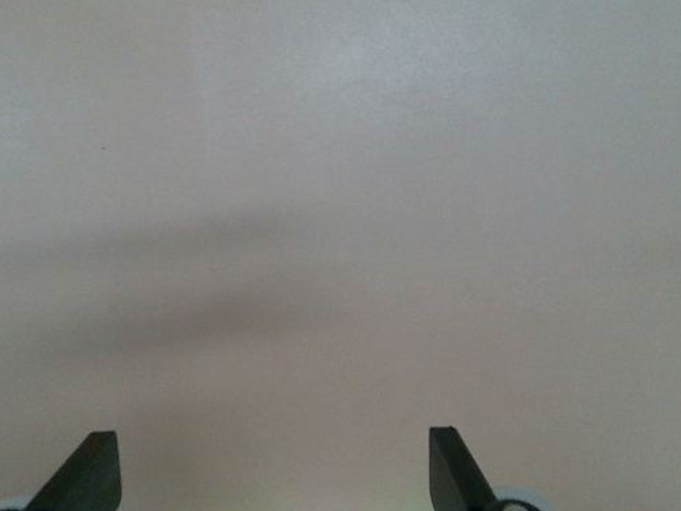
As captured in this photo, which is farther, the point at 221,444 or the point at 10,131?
the point at 221,444

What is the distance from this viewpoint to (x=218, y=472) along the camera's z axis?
65.0 cm

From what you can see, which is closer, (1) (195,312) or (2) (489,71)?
(2) (489,71)

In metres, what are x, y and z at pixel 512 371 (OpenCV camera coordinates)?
(0.204, 0.138, 0.641)

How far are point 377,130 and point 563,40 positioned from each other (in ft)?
0.69

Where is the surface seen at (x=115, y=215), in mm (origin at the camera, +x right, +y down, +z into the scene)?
(-248, -43, 565)

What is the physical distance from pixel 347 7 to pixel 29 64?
33.5 cm

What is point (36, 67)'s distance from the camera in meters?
0.52

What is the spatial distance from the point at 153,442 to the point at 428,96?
0.52 meters

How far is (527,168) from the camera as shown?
582 millimetres

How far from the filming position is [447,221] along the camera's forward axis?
591 millimetres

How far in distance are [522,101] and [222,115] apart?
0.32m

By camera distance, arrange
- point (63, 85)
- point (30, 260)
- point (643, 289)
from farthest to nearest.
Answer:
point (643, 289)
point (30, 260)
point (63, 85)

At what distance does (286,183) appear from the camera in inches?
22.40

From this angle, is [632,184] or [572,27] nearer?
[572,27]

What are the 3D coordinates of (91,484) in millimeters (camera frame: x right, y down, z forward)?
(-62, 57, 129)

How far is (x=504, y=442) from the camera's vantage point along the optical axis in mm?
664

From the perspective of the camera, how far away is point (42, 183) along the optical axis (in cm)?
55.1

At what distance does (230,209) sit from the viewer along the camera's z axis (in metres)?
0.57

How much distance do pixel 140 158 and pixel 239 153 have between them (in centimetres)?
10.6

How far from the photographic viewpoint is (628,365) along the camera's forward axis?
25.55 inches

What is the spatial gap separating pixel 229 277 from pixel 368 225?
6.54 inches

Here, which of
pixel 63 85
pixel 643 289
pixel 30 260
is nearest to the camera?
pixel 63 85
